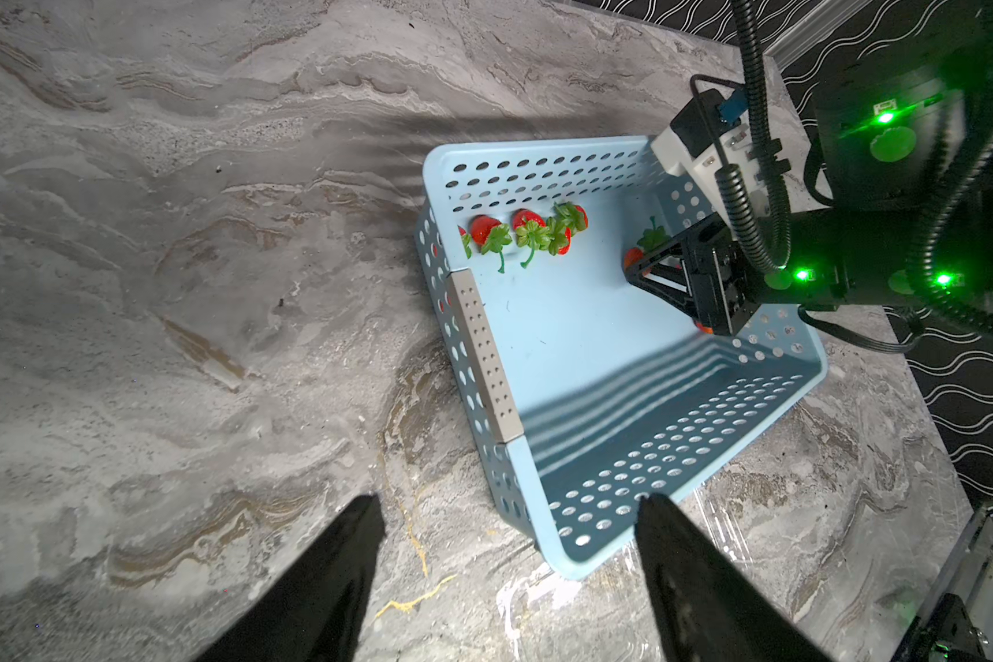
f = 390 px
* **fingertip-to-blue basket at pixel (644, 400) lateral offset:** Right: 4 inches.
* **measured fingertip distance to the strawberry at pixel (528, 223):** 9 inches.
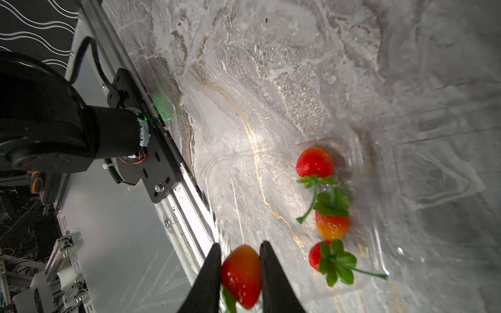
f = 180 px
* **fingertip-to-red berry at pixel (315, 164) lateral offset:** Right: 2 inches.
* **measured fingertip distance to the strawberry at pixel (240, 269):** 1 inch.
